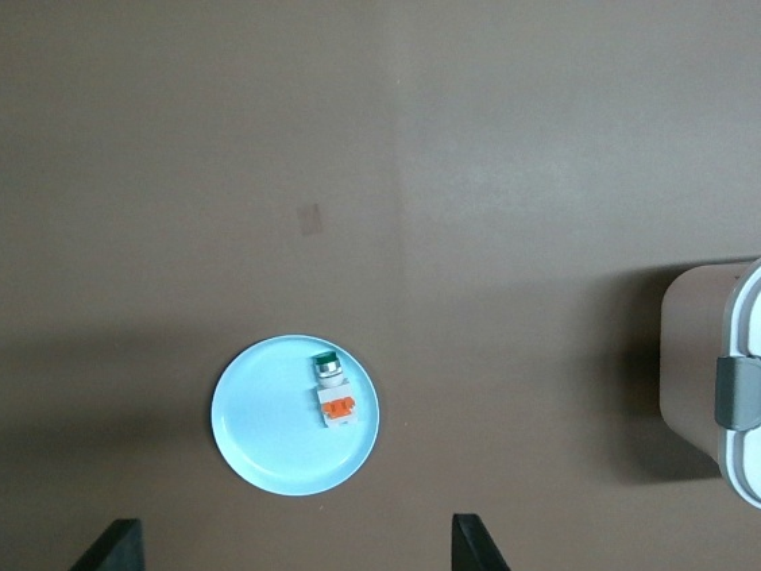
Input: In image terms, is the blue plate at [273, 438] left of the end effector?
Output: Yes
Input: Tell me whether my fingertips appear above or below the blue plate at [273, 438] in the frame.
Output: Below
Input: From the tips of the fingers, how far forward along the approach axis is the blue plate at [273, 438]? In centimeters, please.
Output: 42.0 centimeters
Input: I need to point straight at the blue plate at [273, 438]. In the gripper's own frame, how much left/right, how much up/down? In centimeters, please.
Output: 5.9 centimeters to the left / 9.7 centimeters down
